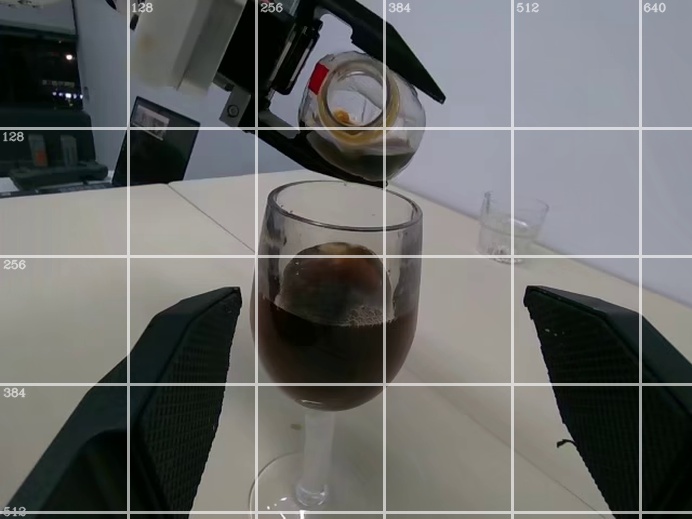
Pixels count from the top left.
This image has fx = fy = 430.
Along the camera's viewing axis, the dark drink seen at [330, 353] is sixteen centimetres out.
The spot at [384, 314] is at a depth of sixteen centimetres.
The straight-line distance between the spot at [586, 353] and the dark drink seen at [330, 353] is ten centimetres.
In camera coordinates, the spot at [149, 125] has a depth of ninety-eight centimetres.
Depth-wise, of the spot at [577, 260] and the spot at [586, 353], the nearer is the spot at [586, 353].
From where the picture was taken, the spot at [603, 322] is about seven centimetres away.
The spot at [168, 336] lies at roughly seven centimetres from the camera.
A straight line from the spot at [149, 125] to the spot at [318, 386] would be ninety-eight centimetres long.
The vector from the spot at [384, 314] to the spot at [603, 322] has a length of nine centimetres.
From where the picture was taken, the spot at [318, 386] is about seventeen centimetres away.
